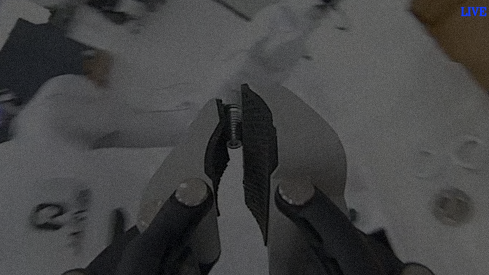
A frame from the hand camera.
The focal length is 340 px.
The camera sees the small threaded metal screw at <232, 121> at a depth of 13 centimetres.
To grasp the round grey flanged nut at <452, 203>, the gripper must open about 6 centimetres.
